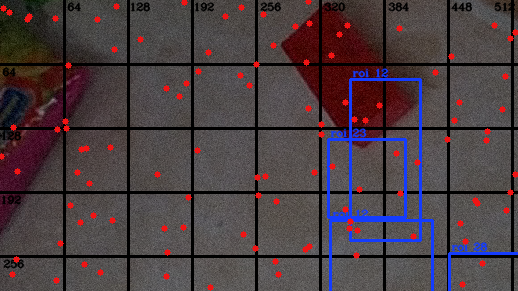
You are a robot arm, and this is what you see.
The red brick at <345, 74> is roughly 0.035 m across.
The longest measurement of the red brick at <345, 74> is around 0.067 m.
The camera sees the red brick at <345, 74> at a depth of 0.330 m.
